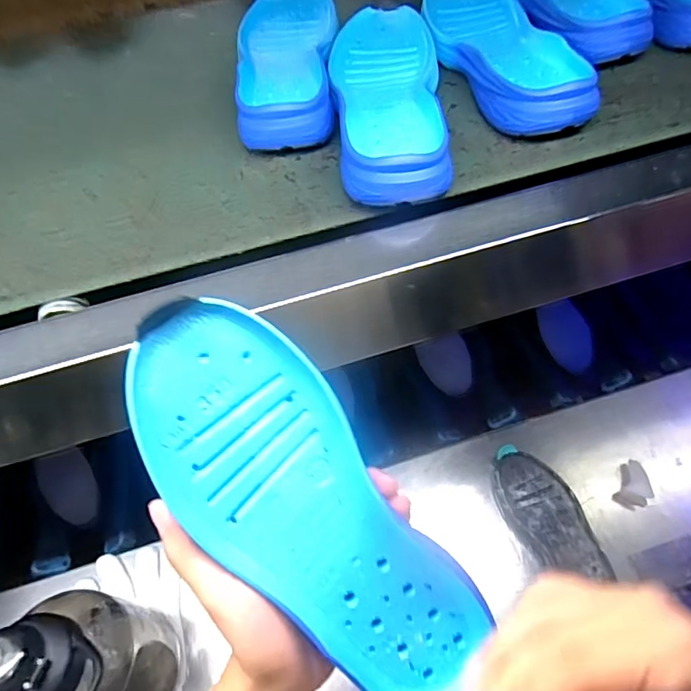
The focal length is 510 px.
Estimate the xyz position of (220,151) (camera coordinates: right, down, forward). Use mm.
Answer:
(-102, -158, 415)

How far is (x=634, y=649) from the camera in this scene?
0.18m

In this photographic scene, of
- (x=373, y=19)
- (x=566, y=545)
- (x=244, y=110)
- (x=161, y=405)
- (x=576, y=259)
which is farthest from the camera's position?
(x=576, y=259)

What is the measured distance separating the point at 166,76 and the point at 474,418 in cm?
58.2

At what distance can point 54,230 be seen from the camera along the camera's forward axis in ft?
1.25

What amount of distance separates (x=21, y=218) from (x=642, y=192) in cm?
45.7

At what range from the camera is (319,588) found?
10.09 inches

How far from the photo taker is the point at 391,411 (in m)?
0.74

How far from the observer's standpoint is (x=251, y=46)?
46.2 centimetres

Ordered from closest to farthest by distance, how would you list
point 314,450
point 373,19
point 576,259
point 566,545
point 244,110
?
point 314,450 < point 244,110 < point 373,19 < point 566,545 < point 576,259

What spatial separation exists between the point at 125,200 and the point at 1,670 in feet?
1.20

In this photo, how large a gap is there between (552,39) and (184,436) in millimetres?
425

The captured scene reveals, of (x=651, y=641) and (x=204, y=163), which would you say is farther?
(x=204, y=163)

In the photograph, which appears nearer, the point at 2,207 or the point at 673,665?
the point at 673,665

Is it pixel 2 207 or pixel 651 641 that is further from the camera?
pixel 2 207

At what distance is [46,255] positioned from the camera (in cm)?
36.4

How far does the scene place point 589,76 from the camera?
1.233 feet

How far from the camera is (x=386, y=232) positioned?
354 millimetres

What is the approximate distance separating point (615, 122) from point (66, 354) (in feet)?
1.43

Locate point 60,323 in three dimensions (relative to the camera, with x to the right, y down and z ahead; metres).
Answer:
(-0.178, -0.014, 0.323)

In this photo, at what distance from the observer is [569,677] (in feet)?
0.59

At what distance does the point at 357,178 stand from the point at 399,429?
462mm

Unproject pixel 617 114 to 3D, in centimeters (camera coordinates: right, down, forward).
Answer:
(22.0, -18.7, 41.1)
